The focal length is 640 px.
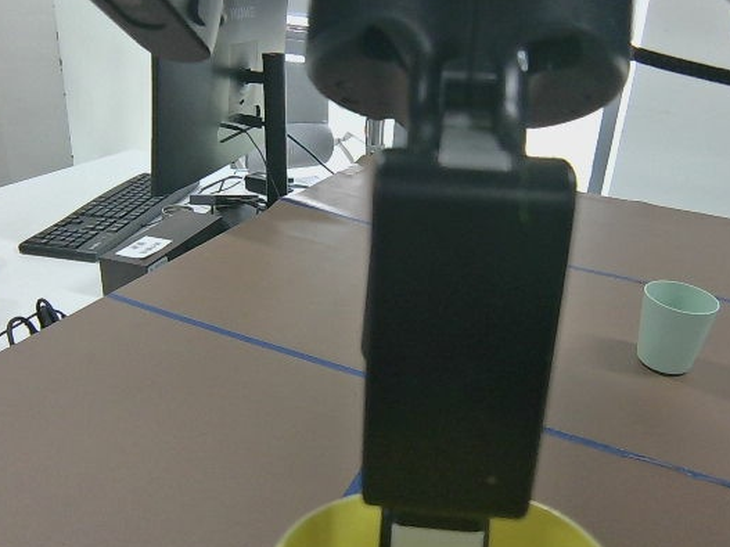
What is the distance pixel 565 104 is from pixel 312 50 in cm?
5.9

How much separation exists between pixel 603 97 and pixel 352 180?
1128mm

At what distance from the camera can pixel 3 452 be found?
21.22 inches

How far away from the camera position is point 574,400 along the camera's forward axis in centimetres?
64.8

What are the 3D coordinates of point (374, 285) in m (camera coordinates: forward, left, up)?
(0.115, -0.002, -0.002)

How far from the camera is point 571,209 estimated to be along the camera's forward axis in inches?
4.17

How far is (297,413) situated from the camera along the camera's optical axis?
606 millimetres

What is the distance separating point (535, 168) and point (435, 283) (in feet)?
0.086

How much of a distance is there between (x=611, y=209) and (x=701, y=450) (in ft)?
2.271

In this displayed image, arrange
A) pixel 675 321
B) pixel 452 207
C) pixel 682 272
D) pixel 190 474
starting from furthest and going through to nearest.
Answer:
pixel 682 272, pixel 675 321, pixel 190 474, pixel 452 207

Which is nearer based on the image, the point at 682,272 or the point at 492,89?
the point at 492,89

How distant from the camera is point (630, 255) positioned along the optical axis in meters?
1.003

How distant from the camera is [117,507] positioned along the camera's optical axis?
1.622 feet

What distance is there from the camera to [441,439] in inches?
4.97

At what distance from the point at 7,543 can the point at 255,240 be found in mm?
572

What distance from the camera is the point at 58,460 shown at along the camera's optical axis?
1.753ft

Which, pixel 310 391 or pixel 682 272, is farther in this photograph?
pixel 682 272

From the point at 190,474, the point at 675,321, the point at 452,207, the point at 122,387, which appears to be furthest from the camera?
the point at 675,321

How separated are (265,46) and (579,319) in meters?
0.816

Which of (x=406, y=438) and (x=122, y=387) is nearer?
(x=406, y=438)

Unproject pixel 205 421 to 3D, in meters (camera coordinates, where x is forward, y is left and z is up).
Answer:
(0.589, 0.143, -0.134)

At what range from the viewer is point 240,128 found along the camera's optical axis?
4.042 feet

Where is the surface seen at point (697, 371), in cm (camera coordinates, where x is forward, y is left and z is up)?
(70.8, -37.0, -11.0)
